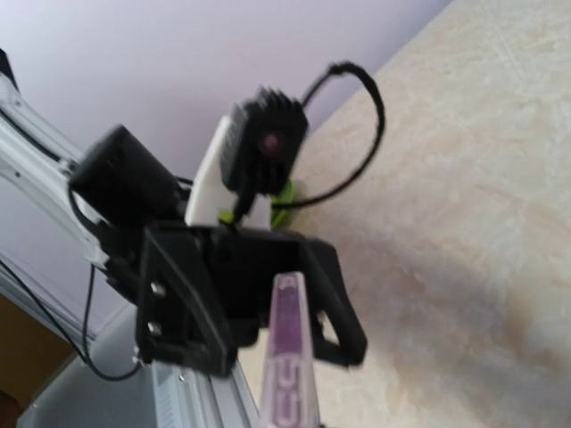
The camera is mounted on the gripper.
(1) Which one is farther, camera-wise: the spot at pixel [124, 220] or the spot at pixel [208, 366]?
Solution: spot at pixel [124, 220]
(2) Using depth, how far is the spot at pixel [208, 366] from the spot at pixel [196, 166] in centimeters? Just the number.
Solution: 63.9
(3) In the actual world, the spot at pixel [364, 259] is how far from the spot at pixel [424, 292] in centimeters? Just the number.
Solution: 9.4
(4) depth from camera for the spot at pixel [364, 259]
[centimeters] Just the number.
Solution: 45.4
(5) Along the viewing direction, how far away is the spot at pixel [297, 328] in centimeters? Just the number.
Solution: 11.3
